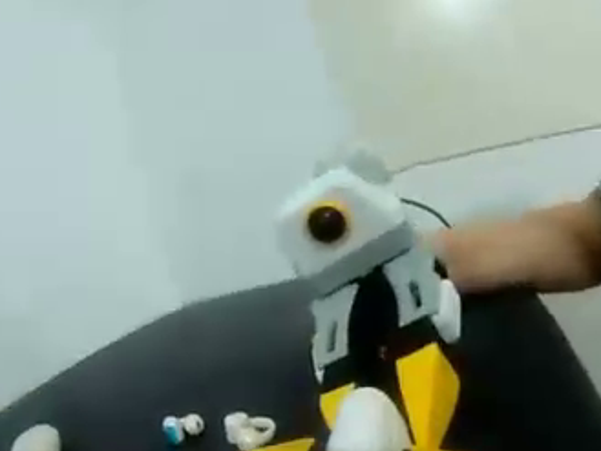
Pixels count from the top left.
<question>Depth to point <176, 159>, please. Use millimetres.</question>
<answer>822 mm.</answer>
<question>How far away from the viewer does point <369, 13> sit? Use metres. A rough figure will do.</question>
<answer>0.65 m.</answer>
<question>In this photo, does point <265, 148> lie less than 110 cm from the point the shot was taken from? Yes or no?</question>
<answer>Yes.</answer>
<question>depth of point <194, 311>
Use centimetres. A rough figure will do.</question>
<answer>73 cm.</answer>
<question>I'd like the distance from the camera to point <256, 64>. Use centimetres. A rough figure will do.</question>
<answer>74 cm.</answer>
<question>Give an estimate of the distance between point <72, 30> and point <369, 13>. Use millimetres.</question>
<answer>652 mm.</answer>
